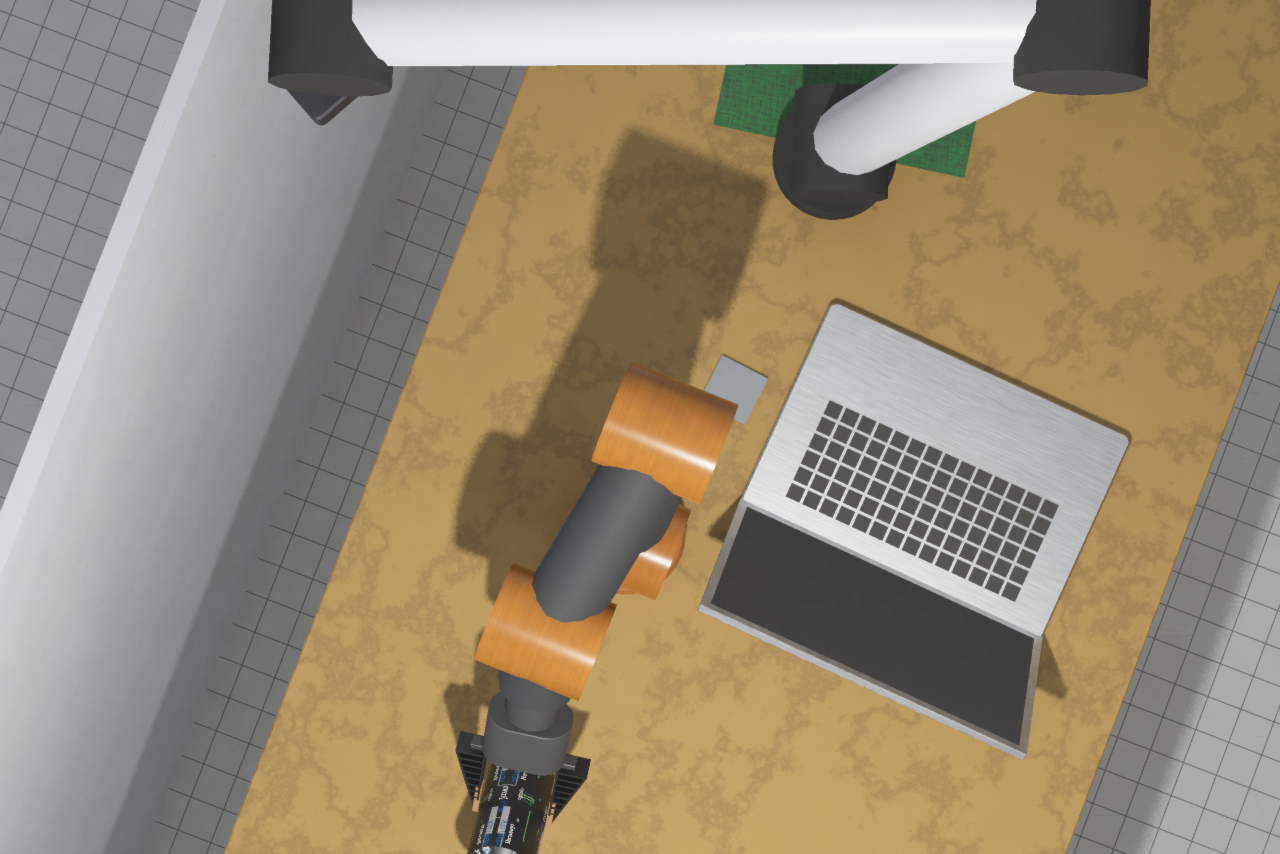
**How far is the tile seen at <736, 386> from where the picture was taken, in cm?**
241 centimetres

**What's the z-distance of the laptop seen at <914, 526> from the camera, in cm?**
239 centimetres

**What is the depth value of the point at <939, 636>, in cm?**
232 centimetres

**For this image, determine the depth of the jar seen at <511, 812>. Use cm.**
226 centimetres

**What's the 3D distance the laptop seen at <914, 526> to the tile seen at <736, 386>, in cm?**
24 centimetres

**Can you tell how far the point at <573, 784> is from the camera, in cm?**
225 centimetres

